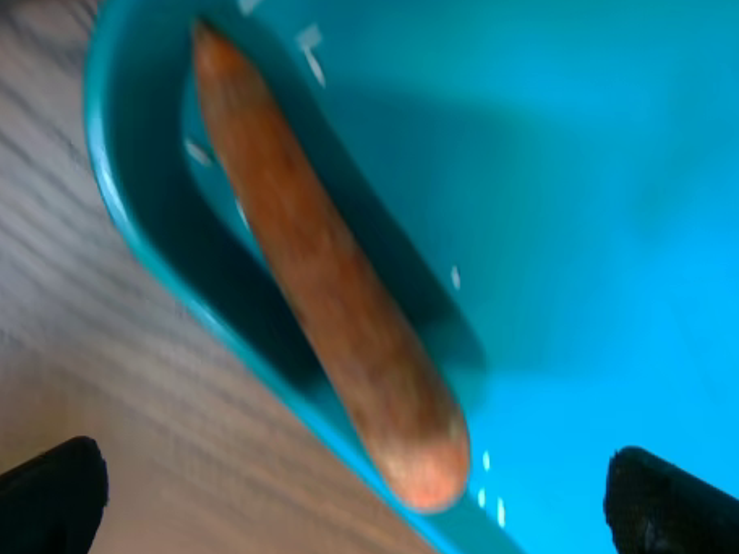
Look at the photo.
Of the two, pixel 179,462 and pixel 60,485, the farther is pixel 179,462.
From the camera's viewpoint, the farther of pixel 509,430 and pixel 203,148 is pixel 509,430.
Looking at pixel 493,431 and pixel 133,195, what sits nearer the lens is pixel 133,195.
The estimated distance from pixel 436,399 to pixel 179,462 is ten centimetres.
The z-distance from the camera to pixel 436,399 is thirteen centimetres.
